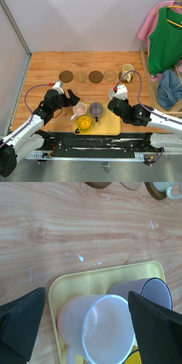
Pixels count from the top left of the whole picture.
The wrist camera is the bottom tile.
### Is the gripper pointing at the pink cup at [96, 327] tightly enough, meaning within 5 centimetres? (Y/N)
N

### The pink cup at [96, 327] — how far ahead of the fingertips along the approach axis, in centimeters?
approx. 1.2 centimetres

